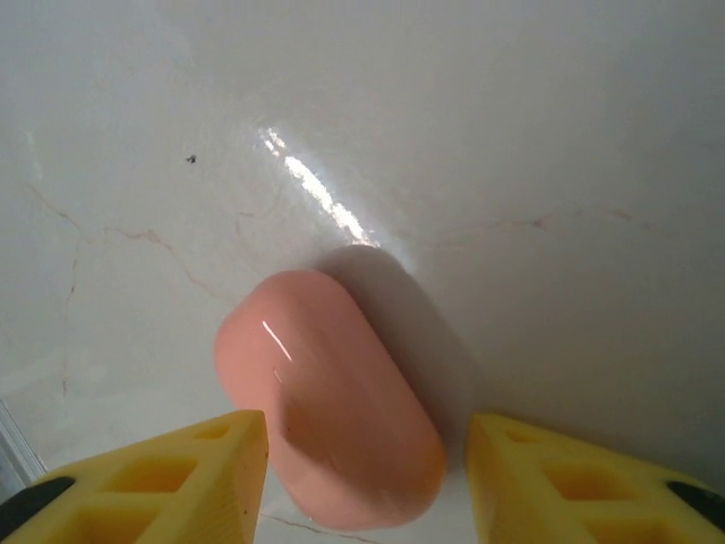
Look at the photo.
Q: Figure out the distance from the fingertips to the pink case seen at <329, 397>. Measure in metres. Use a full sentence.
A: Distance from the claw tips to the pink case seen at <329, 397> is estimated at 0.015 metres.
